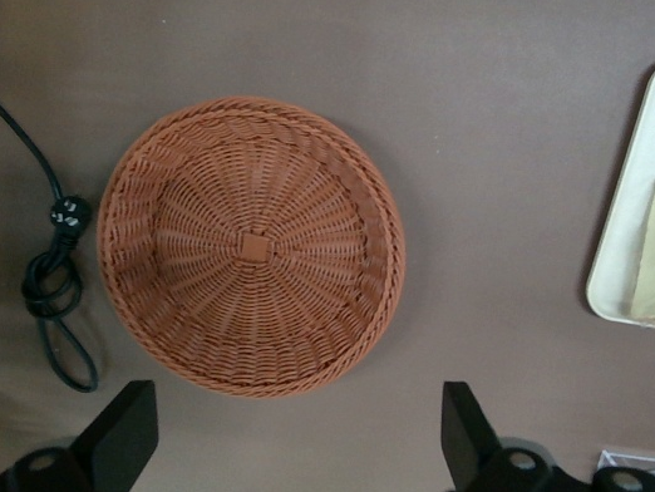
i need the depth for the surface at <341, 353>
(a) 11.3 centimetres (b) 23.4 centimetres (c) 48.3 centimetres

(c) 48.3 centimetres

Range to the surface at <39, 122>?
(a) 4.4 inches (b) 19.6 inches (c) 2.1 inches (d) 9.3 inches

(b) 19.6 inches

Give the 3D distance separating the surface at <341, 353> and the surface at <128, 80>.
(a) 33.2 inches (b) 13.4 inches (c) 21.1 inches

(b) 13.4 inches

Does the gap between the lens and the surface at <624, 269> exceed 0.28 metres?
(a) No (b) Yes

(b) Yes

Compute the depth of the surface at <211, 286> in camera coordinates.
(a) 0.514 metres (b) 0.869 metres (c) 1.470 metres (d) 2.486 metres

(a) 0.514 metres

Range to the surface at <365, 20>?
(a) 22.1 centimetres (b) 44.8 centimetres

(b) 44.8 centimetres

